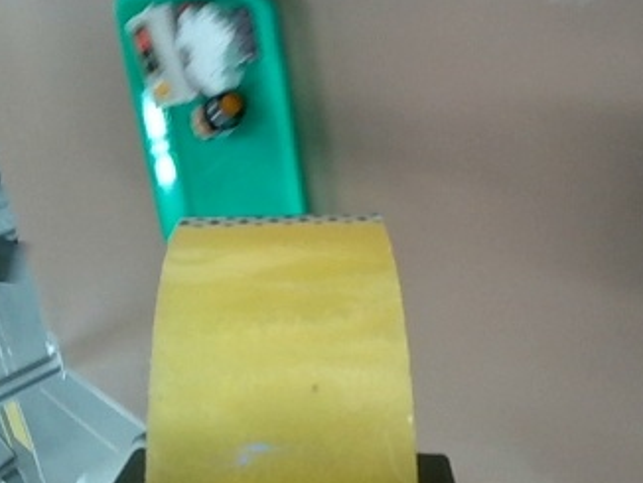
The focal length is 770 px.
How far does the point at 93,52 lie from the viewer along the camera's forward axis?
38.69 inches

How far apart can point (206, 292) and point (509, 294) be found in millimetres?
503

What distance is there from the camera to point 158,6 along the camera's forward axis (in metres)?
0.77

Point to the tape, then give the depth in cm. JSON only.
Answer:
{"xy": [283, 413], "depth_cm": 14.3}

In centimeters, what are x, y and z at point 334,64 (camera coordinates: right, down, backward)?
(1.2, -15.8, -67.4)

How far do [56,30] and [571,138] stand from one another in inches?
30.25

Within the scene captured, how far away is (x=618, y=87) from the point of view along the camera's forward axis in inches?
19.31

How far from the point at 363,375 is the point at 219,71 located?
0.63m

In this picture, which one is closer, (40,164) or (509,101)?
(509,101)

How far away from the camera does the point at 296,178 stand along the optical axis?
75.4 cm

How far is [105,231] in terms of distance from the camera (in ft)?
3.80

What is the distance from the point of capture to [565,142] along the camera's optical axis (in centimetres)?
53.6

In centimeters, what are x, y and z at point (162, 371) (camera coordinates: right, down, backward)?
(-3.0, 2.5, -14.8)

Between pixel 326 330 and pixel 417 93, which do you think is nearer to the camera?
pixel 326 330

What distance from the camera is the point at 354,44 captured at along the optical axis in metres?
0.65

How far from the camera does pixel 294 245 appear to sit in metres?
0.17

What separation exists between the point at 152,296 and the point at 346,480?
3.326ft

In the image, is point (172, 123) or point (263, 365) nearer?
point (263, 365)
